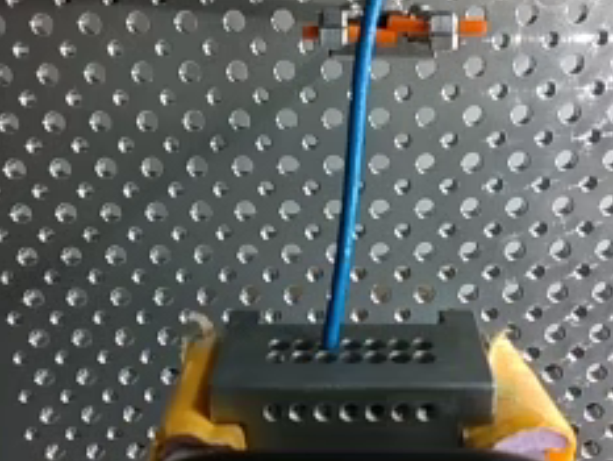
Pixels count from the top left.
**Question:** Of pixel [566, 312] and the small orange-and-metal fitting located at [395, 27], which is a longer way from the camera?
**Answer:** Pixel [566, 312]

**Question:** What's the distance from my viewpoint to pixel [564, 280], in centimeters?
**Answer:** 35.3 centimeters

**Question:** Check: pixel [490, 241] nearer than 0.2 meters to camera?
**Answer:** No

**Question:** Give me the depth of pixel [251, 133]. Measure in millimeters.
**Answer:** 344 millimeters

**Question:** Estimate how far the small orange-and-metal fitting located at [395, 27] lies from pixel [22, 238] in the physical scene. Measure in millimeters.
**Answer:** 242 millimeters

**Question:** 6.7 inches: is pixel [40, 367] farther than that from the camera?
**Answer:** Yes

